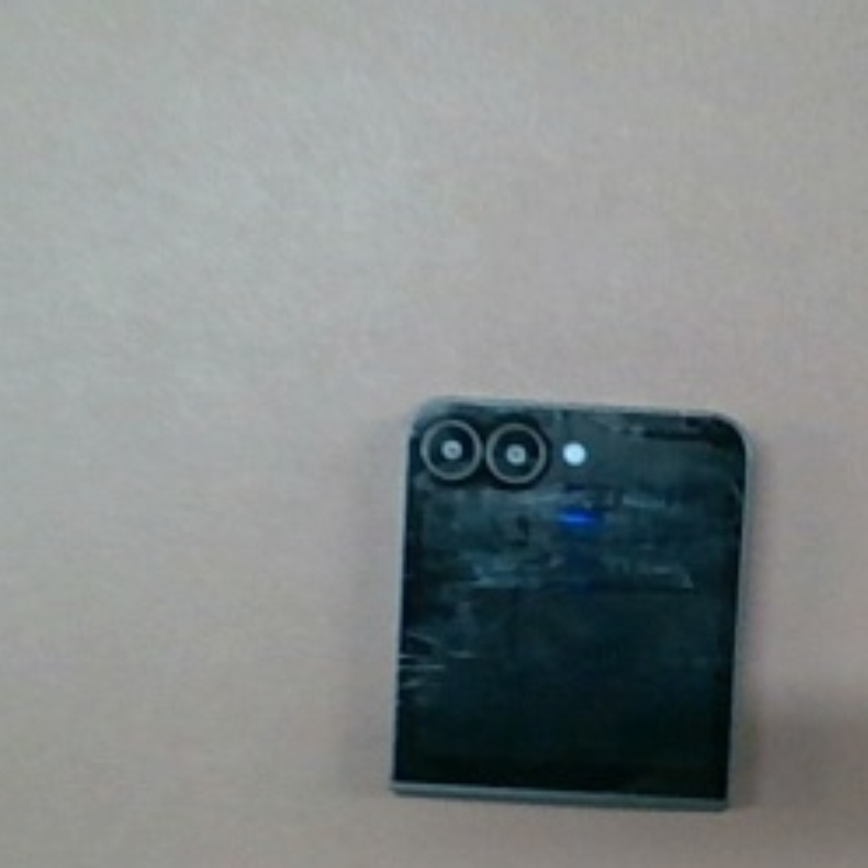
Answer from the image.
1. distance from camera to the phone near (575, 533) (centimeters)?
roughly 28.1 cm
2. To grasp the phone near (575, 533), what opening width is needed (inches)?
roughly 2.7 in
